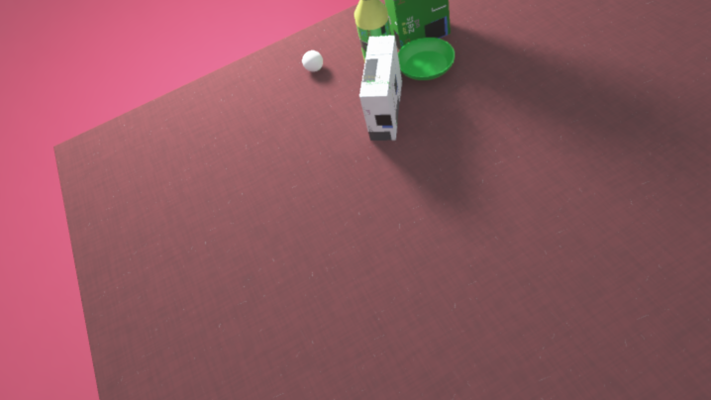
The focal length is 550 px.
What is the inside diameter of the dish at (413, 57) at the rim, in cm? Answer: around 11.2 centimeters
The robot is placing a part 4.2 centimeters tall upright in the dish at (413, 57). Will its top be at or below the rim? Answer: no
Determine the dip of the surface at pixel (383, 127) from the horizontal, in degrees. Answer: around 90°
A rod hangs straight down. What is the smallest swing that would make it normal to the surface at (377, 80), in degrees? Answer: around 0°
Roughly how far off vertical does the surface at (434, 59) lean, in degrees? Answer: around 90°
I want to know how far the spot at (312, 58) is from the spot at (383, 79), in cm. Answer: around 24.6 centimeters
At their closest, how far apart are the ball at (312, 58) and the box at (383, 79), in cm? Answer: around 13.0 centimeters
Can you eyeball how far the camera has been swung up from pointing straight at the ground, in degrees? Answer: around 36°
